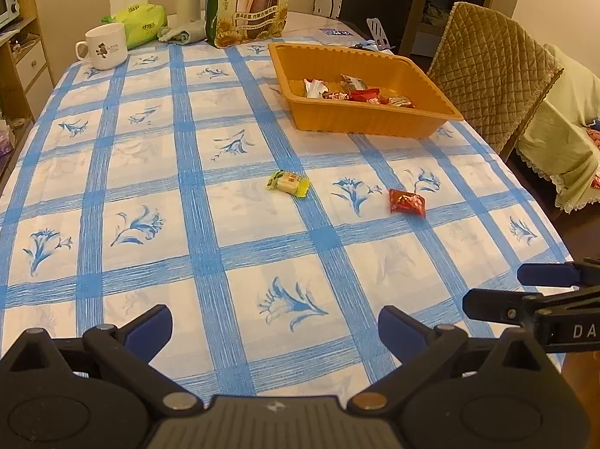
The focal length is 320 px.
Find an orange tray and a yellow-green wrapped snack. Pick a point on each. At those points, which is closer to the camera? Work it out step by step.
Orange tray: at (371, 122), depth ≈ 42.4 cm
Yellow-green wrapped snack: at (289, 183), depth ≈ 35.6 cm
Comparison: 35.6 < 42.4
Closer to the camera: yellow-green wrapped snack
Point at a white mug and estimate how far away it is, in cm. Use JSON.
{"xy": [104, 47], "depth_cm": 49.7}
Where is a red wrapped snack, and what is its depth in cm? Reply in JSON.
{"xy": [407, 202], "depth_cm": 34.7}
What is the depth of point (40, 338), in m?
0.073
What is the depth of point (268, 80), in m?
0.526
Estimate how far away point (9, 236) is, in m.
0.288
